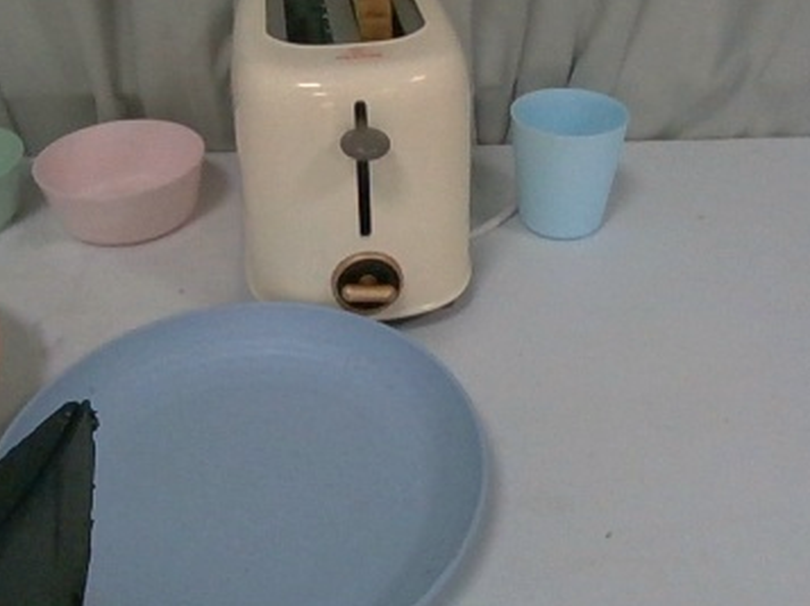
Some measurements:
Left or right: which way must the jaws travel to line up with the blue plate at <255, 482>?
Left
In the image seen by the wrist camera, must the arm shift upward or downward to aim at the blue plate at <255, 482>?
Down
Along the approach direction, how far is the blue plate at <255, 482> past the fingertips? A rough figure will do.
~0.23 m
